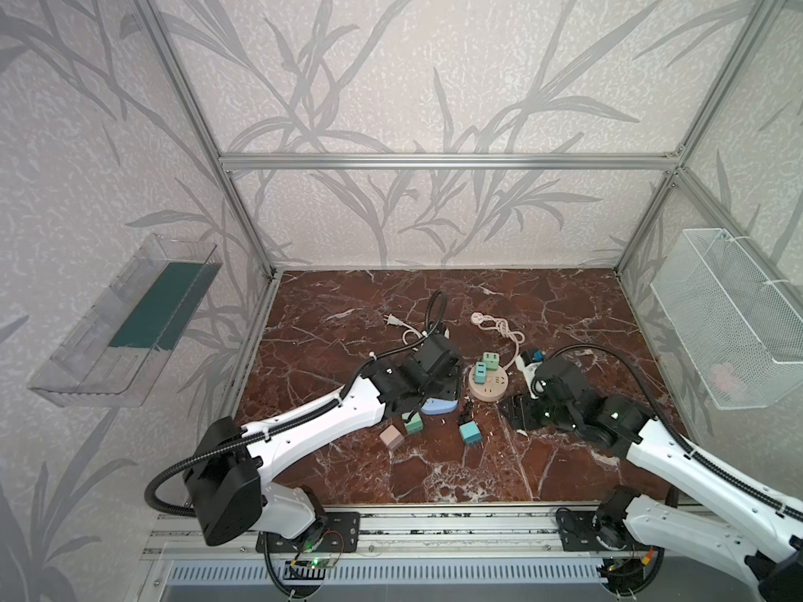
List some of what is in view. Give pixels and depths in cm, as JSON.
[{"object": "white wire mesh basket", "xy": [733, 348], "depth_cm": 80.2}, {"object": "pink cube charger", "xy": [392, 438], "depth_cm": 85.4}, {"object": "teal cube charger", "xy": [472, 435], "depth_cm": 86.2}, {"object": "pink power strip cable", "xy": [486, 323], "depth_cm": 109.6}, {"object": "black coiled usb cable", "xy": [467, 414], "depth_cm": 90.7}]
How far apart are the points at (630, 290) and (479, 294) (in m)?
0.522
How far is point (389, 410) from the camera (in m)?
0.547
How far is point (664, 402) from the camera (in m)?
0.943
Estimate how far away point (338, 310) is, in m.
1.132
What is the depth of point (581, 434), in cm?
56.3
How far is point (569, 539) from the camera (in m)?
0.743
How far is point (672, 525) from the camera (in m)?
0.569
